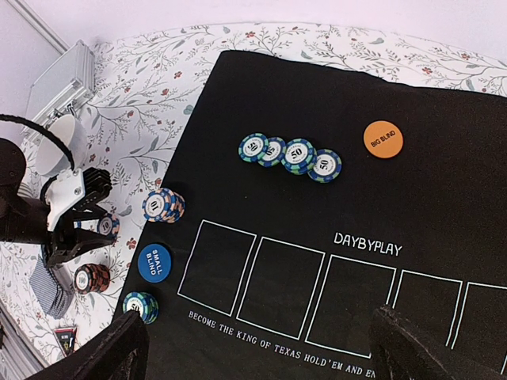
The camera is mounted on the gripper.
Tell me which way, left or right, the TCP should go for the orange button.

Right

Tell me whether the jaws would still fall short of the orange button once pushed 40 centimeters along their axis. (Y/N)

N

